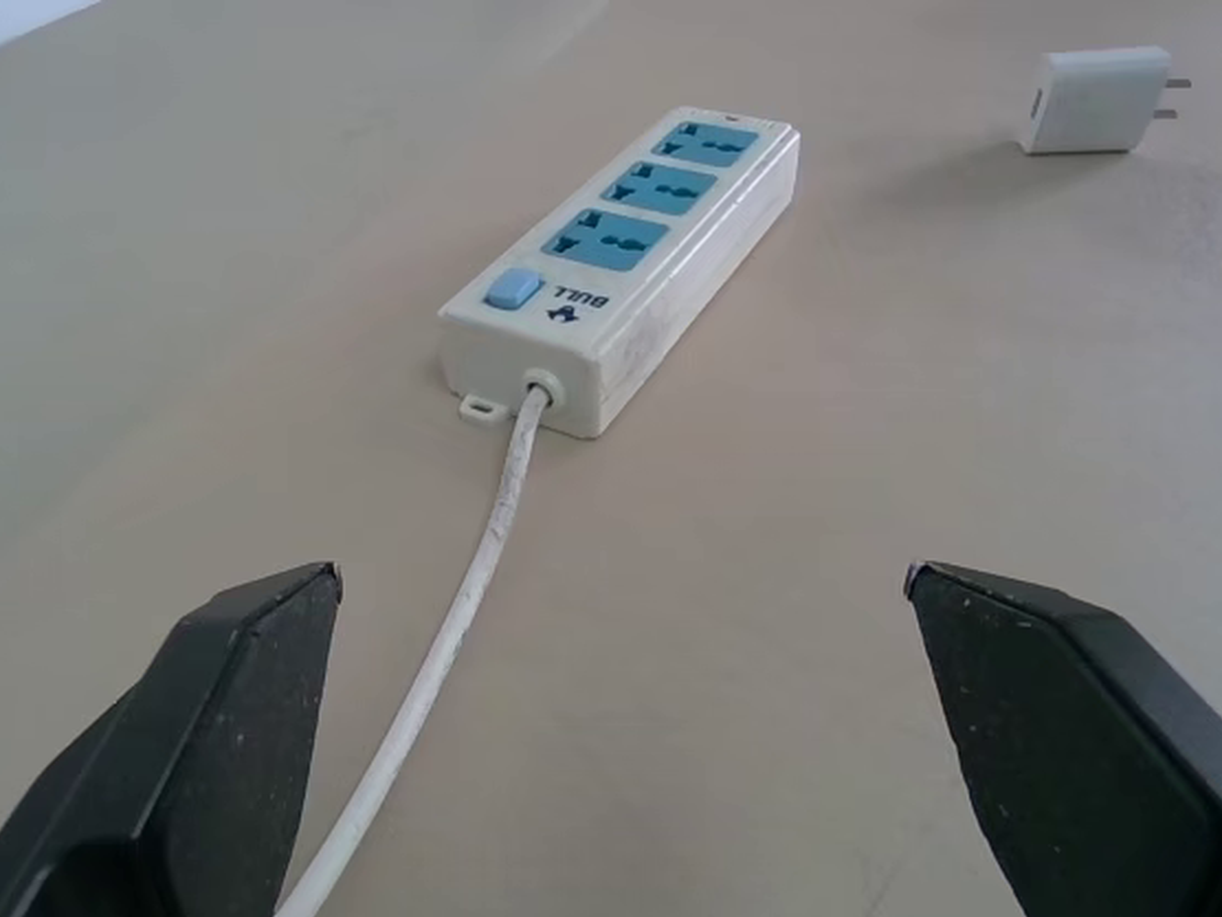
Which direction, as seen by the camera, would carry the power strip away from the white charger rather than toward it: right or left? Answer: left
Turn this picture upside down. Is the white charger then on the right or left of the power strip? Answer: left
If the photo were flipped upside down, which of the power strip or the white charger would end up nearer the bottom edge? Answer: the white charger
